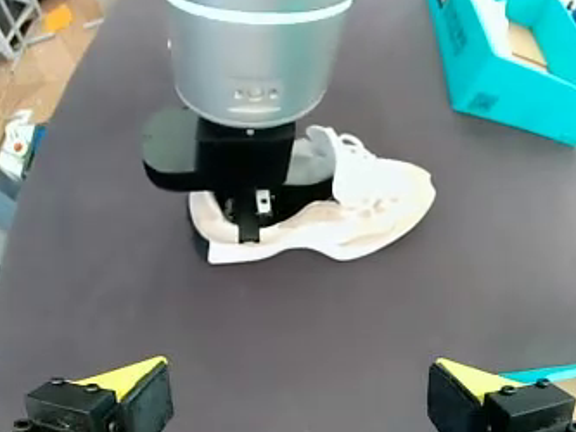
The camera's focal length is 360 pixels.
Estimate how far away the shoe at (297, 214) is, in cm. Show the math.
True size ~ 24.0 cm
Edge pixels: (212, 263), (394, 161)
Size in the image = sqrt((394 - 212)**2 + (263 - 161)**2) = 209 px
Distance from the camera = focal length * true size / size in the image = 360 * 24.0 / 209 = 41.3 cm
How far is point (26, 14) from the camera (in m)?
1.388
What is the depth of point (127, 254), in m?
0.408
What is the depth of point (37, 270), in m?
0.384
